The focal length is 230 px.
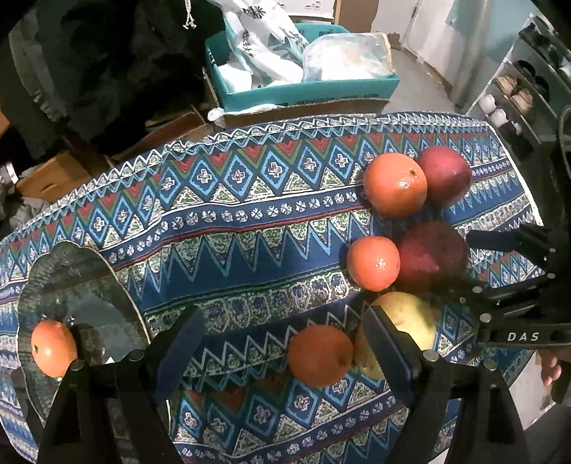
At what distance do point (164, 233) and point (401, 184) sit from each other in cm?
21.0

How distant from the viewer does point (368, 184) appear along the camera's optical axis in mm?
207

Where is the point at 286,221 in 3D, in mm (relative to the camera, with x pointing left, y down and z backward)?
(-1, -9, -211)

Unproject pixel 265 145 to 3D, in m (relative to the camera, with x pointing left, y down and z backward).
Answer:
(0.020, -0.088, -0.225)

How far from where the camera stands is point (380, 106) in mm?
416

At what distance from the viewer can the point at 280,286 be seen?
188mm

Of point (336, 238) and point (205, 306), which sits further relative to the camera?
point (336, 238)

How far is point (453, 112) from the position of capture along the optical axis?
3.145 feet

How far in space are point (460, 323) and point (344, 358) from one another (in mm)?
171

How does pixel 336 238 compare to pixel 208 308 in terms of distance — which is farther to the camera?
pixel 336 238

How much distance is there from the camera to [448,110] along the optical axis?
953mm

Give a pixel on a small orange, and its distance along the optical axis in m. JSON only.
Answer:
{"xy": [320, 355], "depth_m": 0.134}

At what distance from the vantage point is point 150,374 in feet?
0.194

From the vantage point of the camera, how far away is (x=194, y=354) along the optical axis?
14.5cm

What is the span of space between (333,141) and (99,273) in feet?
0.883

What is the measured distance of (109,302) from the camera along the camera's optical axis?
0.165 m

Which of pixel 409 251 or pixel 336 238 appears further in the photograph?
pixel 336 238

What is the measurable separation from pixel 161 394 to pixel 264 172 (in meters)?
0.198
